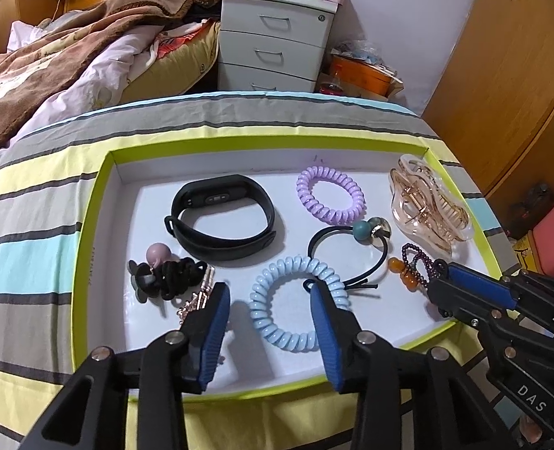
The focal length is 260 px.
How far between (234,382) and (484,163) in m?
0.887

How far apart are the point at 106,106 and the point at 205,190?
1.511 feet

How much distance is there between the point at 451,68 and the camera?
83.8 centimetres

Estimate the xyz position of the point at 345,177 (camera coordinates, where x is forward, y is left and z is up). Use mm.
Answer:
(194, -54, 37)

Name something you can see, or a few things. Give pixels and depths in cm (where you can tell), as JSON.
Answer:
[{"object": "black fitness band", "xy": [223, 216]}, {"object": "black scrunchie", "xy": [165, 274], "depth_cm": 11.9}, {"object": "gold chain", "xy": [198, 298]}, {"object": "light blue spiral hair tie", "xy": [293, 307]}, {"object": "purple spiral tie", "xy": [331, 195]}, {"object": "lime-rimmed white tray", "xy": [99, 203], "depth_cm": 12.8}]

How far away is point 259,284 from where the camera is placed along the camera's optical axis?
13.8cm

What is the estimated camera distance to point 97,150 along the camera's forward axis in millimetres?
181

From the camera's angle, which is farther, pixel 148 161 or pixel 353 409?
pixel 148 161

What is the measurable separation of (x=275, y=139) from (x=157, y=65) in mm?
652

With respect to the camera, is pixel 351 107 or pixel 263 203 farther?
pixel 351 107

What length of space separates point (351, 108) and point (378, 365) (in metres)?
0.294

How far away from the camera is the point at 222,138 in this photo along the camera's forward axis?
0.164 m

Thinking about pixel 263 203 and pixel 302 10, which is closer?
pixel 263 203

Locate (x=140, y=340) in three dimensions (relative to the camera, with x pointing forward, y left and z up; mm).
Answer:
(112, 72, -62)

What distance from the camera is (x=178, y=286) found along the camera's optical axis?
0.123 metres

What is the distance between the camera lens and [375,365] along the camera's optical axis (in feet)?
0.210

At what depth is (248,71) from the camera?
2.729 feet

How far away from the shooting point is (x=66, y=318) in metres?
0.106
